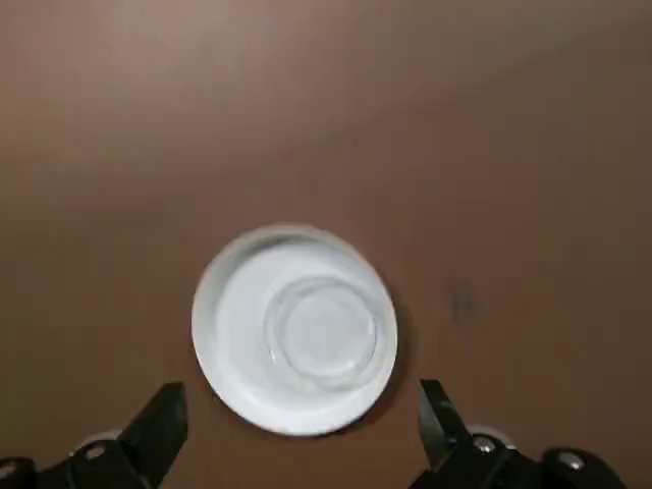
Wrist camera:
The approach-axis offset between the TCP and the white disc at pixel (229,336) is 8.5in.
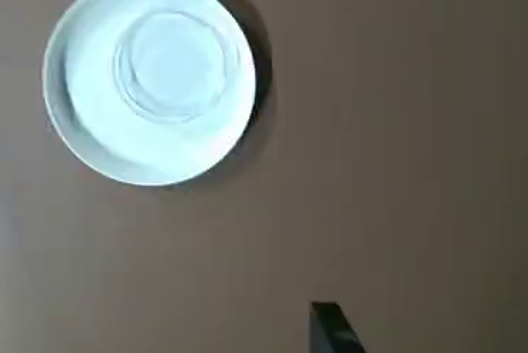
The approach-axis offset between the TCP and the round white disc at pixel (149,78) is 13.6in.
